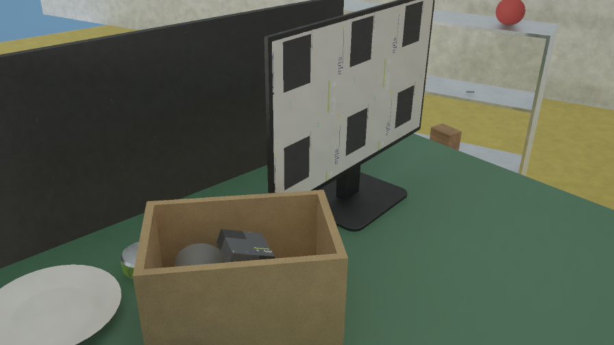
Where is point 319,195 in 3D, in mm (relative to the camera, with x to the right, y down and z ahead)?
(22, 39, 975)

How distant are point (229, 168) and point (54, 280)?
0.667 m

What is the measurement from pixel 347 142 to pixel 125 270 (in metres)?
0.502

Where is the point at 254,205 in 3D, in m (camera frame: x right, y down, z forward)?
(-0.089, 0.055, 0.970)

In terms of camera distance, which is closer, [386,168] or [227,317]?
[227,317]

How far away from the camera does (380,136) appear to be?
4.228ft

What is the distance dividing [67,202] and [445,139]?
1.190 m

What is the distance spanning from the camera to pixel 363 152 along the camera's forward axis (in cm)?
125.1

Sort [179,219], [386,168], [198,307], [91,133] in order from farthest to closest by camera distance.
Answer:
[386,168], [91,133], [179,219], [198,307]

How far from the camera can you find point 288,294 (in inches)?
32.75

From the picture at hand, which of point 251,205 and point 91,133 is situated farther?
point 91,133

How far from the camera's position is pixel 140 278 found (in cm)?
78.0

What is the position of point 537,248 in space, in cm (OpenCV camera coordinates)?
(45.9, 15.2, 113.4)

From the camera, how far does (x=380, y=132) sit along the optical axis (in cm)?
128.3

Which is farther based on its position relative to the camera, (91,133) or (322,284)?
(91,133)

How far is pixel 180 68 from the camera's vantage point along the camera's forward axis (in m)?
1.385

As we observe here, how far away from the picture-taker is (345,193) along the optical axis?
1265 mm

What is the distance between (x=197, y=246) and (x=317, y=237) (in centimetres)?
21.2

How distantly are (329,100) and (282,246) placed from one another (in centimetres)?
29.2

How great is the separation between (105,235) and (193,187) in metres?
0.408

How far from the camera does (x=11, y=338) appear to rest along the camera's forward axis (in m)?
0.893

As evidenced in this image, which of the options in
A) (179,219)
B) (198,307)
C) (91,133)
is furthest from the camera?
(91,133)

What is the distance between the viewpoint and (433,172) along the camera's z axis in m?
1.420
